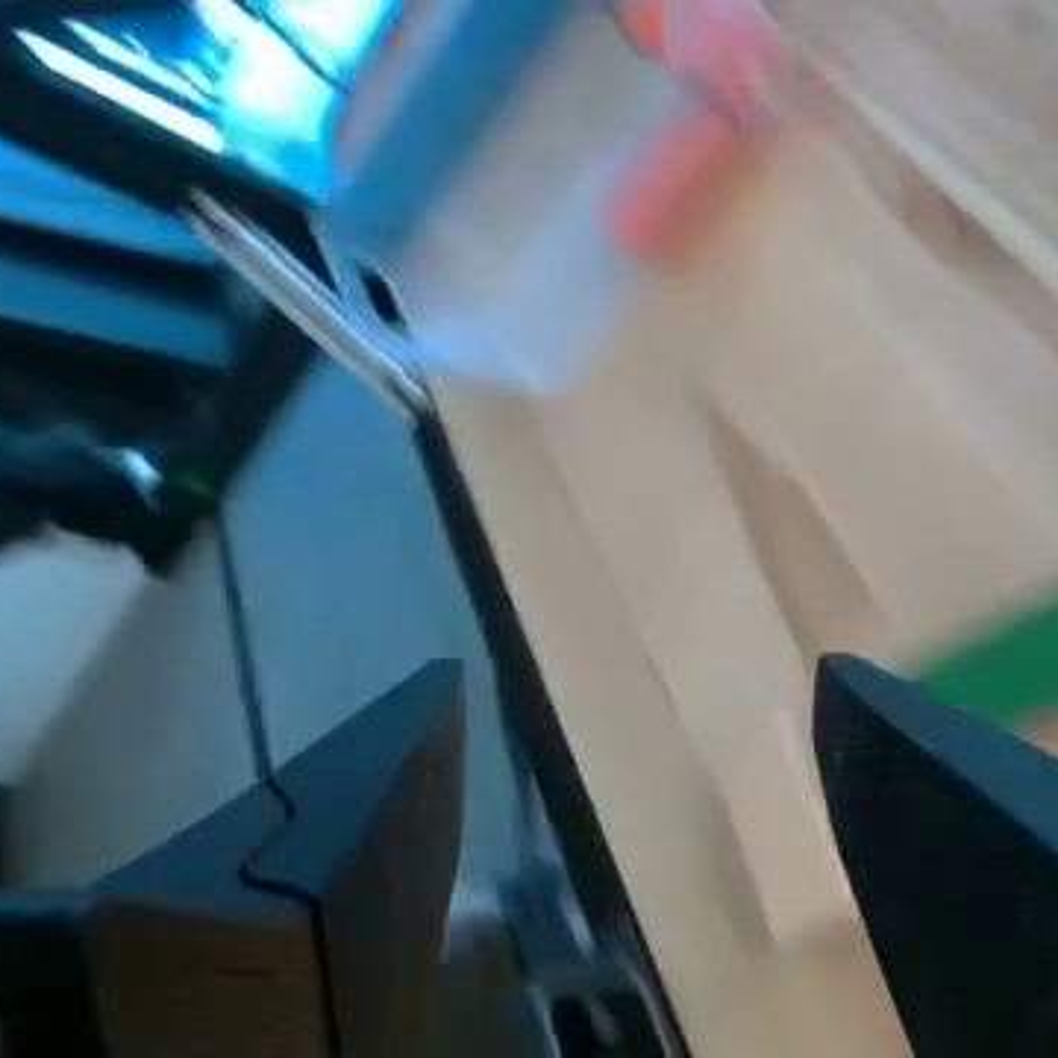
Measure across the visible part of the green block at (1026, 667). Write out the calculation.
True span ≈ 2.4 cm
Endpoints: (1004, 621), (1046, 709)
Span in the image = √((1046 - 1004)² + (709 - 621)²) = 98 px
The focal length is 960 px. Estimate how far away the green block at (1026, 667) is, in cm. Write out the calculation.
Distance from the camera = focal length · true span / span in the image = 960 · 2.4 / 98 = 23.5 cm
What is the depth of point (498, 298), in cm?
47.2
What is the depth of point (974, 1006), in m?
0.074
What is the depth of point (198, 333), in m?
2.890
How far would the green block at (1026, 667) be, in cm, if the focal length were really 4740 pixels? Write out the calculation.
Distance from the camera = focal length · true span / span in the image = 4740 · 2.4 / 98 = 116.1 cm
